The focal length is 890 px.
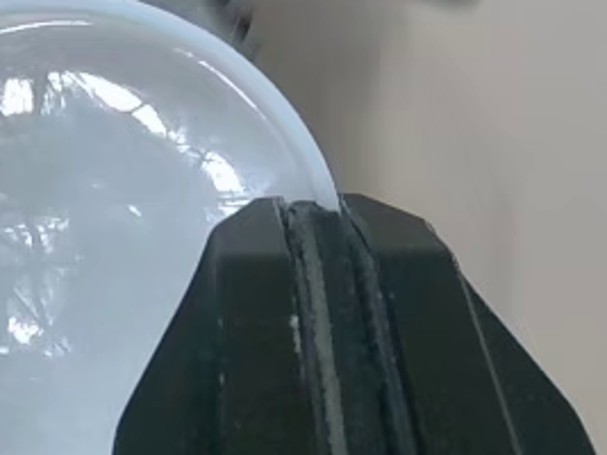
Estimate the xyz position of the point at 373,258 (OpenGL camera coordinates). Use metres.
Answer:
(0.006, -0.002, -0.075)

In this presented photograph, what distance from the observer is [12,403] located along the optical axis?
0.357ft

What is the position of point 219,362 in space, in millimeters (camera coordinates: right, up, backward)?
(-6, -10, -66)

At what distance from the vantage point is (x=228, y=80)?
0.105 meters

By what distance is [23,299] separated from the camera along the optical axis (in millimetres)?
110

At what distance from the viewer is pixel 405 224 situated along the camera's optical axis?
0.083 metres

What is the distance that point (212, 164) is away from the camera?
109 mm

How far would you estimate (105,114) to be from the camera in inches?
4.22

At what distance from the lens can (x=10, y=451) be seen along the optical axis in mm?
108

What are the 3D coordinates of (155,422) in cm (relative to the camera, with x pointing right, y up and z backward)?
(-1.1, -1.4, -6.5)

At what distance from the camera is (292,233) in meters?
0.079

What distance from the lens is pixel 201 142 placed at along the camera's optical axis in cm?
10.9
